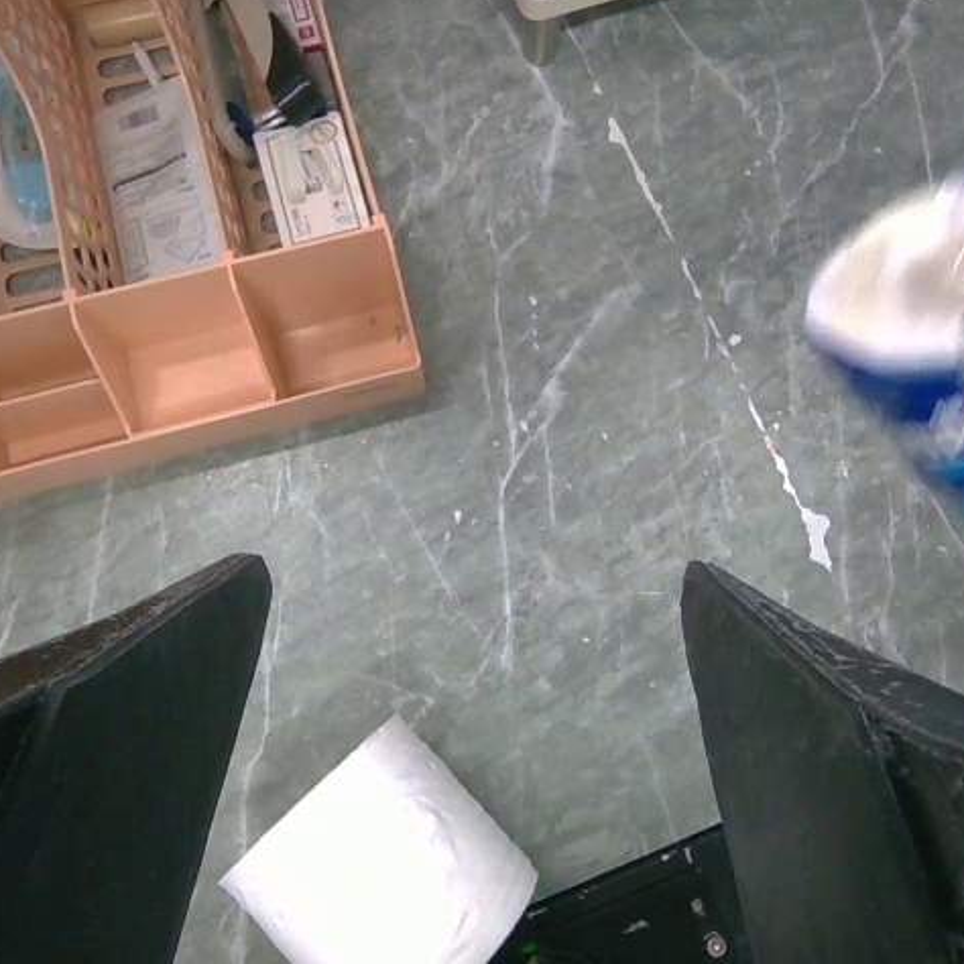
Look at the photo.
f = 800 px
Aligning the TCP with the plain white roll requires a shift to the left.
